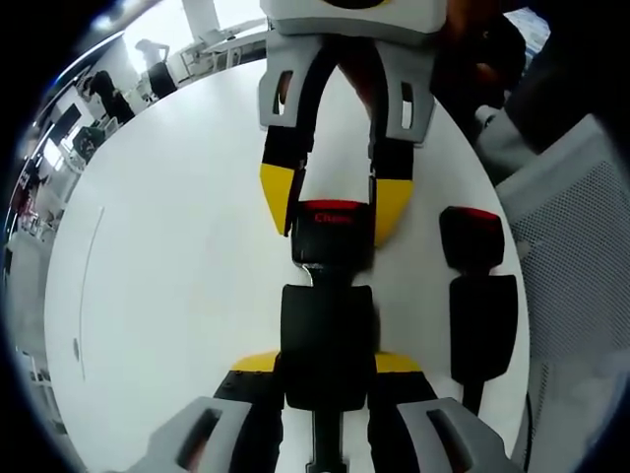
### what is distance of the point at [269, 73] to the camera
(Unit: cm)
8.4 centimeters

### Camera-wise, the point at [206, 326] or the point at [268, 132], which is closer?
the point at [268, 132]

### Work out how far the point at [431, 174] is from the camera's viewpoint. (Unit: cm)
17.1 centimeters

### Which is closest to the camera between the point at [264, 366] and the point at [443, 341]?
the point at [264, 366]

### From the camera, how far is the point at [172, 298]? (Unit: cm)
14.0 centimeters

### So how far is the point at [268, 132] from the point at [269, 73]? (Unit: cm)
3.8 centimeters

